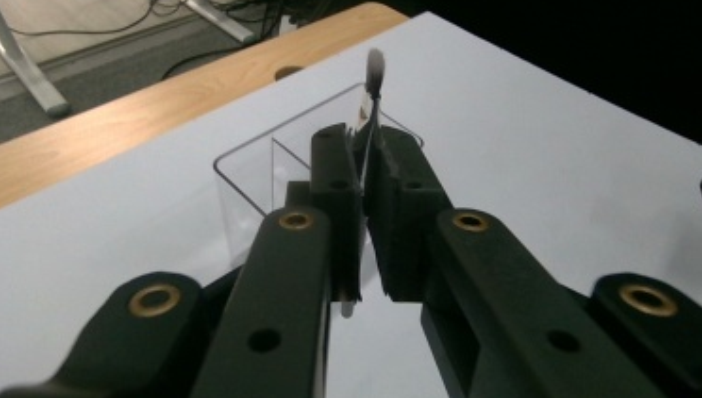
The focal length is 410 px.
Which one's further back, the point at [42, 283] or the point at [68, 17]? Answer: the point at [68, 17]
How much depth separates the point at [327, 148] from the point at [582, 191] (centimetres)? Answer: 28.8 centimeters
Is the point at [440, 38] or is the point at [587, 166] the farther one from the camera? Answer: the point at [440, 38]
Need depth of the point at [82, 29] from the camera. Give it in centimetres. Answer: 163.2 centimeters
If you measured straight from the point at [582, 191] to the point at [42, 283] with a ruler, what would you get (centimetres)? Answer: 44.9 centimeters
